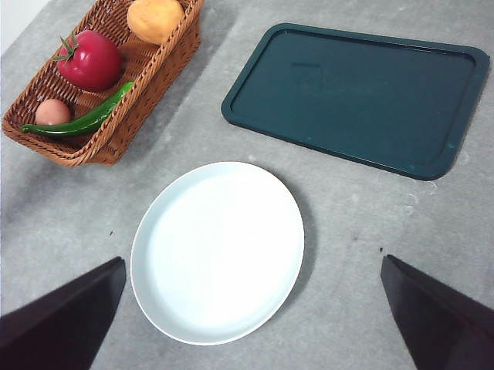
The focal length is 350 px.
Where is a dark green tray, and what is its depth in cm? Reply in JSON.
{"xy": [355, 95], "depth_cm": 39.0}
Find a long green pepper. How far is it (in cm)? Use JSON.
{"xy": [81, 119], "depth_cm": 45.5}
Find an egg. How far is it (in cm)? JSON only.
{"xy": [51, 112], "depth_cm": 47.4}
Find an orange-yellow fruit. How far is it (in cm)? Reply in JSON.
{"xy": [155, 18], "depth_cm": 46.4}
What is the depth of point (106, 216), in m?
0.43
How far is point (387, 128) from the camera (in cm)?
36.1
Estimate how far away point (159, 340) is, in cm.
33.9
